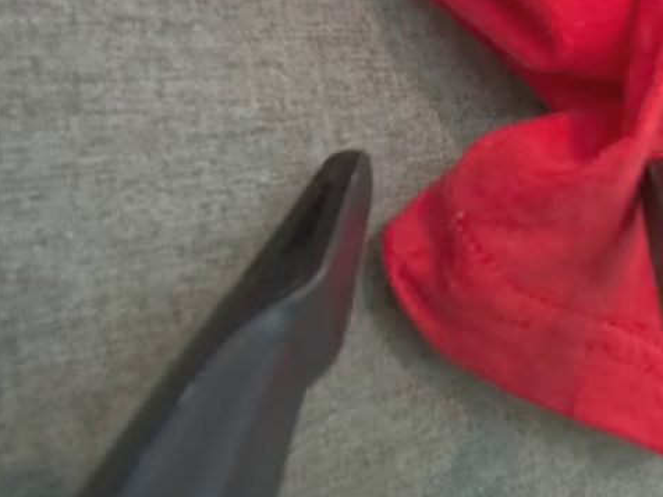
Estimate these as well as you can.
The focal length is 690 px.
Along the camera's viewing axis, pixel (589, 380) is 111 millimeters out.
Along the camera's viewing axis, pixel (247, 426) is 74 millimeters out.
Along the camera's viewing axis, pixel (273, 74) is 105 millimeters out.
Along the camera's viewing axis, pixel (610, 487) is 122 millimeters out.
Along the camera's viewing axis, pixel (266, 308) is 81 millimeters out.
